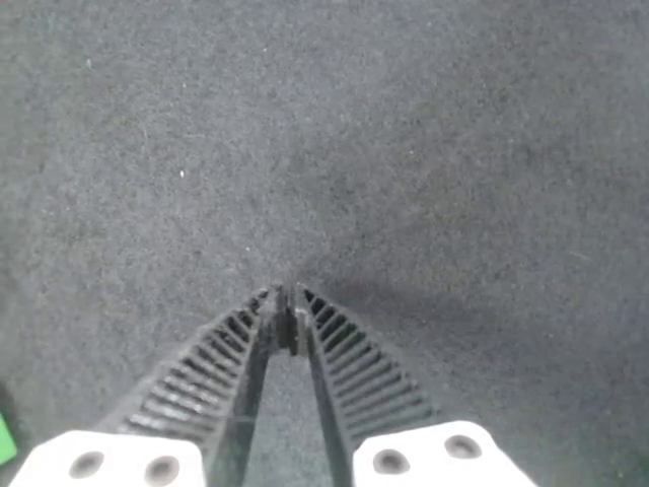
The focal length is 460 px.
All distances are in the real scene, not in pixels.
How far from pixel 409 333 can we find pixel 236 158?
0.071 m

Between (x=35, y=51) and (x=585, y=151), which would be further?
(x=35, y=51)

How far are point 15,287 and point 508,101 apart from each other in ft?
0.529

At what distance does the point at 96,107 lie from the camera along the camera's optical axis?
0.480 ft

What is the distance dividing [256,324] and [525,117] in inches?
3.51

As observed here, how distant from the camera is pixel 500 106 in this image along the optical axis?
12.5cm

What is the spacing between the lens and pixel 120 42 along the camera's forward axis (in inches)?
5.71

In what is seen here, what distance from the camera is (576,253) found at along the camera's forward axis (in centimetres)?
12.2

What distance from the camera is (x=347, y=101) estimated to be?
13.2cm

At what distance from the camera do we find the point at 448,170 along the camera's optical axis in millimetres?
127

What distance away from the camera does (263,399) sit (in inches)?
5.38

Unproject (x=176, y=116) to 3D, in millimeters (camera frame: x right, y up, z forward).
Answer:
(-43, 37, 142)

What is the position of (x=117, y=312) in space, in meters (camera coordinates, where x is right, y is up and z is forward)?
(-0.063, -0.024, 0.145)

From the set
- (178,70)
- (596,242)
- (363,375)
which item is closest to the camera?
(363,375)

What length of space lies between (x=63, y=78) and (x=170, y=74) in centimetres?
3.7

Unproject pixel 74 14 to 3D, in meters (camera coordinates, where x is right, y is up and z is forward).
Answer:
(-0.078, 0.071, 0.148)

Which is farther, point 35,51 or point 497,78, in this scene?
point 35,51

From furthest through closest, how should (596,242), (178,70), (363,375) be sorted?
(178,70)
(596,242)
(363,375)

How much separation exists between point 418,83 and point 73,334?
0.130m

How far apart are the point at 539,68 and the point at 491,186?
1.32 inches

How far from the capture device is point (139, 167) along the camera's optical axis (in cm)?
14.4

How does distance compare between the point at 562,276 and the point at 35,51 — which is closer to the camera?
the point at 562,276

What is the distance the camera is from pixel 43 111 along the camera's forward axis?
0.149 metres
